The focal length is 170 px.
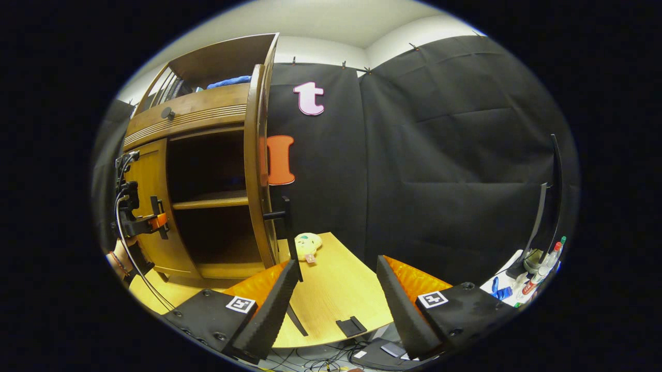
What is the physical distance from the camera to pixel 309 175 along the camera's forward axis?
1.09 m

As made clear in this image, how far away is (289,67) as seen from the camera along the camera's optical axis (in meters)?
0.90

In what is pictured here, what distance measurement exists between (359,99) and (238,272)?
1.42 metres

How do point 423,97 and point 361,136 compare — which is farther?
point 361,136

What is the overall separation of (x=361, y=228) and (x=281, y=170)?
0.77 metres

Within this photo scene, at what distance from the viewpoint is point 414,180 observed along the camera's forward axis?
860 mm

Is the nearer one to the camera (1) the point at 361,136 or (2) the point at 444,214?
(2) the point at 444,214

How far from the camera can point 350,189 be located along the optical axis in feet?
3.87

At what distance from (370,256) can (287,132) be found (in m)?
1.22

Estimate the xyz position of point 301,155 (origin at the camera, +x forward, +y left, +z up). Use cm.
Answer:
(105.5, 20.3, 25.7)

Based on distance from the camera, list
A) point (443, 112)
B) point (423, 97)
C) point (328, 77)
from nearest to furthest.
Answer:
point (443, 112)
point (423, 97)
point (328, 77)

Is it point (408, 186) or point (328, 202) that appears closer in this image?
point (408, 186)

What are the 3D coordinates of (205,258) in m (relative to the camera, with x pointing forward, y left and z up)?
(0.508, 0.562, -0.342)

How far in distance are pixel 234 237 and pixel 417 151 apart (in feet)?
3.81

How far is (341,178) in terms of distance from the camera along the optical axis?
1153 mm

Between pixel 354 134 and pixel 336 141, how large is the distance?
151 millimetres

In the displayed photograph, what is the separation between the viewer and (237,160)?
0.75 m

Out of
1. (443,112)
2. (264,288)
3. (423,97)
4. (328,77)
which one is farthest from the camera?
(328,77)

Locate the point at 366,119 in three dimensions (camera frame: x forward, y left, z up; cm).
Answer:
(114.4, -26.4, 61.4)

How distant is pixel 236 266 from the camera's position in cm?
49.6

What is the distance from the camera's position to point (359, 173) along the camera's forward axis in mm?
1181

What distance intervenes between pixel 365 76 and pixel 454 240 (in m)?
1.51

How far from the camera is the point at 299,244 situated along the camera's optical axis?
79.8cm
